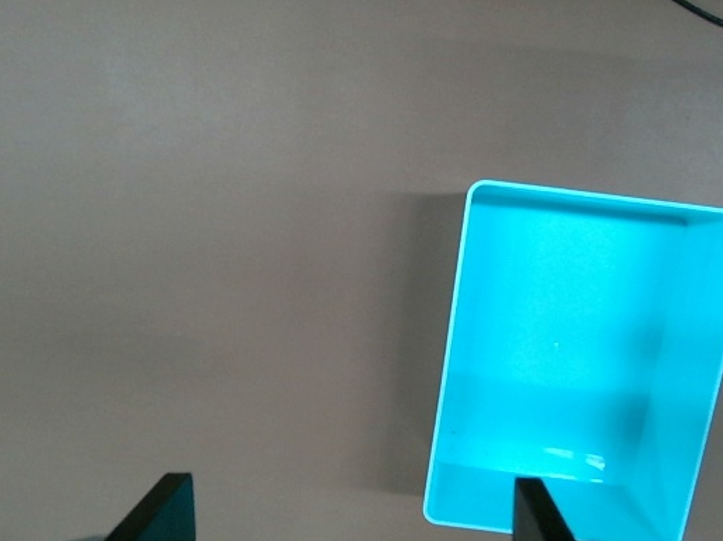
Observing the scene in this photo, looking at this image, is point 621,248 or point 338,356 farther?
point 338,356

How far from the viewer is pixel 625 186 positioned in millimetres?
509

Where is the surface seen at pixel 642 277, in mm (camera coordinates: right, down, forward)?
(273, 7, 513)

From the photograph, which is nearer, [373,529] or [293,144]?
[293,144]

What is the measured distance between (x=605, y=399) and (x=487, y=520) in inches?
6.93

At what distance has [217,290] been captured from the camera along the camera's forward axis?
0.571m

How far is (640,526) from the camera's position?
47.5cm

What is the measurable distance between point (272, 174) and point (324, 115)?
7.7cm

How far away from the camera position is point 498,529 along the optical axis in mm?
458

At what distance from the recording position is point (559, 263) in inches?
20.55

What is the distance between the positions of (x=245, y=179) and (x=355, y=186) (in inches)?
4.33

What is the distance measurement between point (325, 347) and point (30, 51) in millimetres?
415

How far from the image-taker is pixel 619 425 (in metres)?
0.534

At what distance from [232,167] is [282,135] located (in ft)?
0.195

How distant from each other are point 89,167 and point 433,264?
14.29 inches

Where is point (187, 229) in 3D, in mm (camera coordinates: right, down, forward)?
(-176, -41, 566)

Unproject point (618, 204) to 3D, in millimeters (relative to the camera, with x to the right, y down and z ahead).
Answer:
(227, -58, 469)

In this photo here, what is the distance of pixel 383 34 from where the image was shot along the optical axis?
0.518 metres

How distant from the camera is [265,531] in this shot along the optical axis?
602 millimetres

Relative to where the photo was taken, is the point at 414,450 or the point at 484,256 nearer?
the point at 484,256

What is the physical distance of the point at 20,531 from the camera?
640 mm
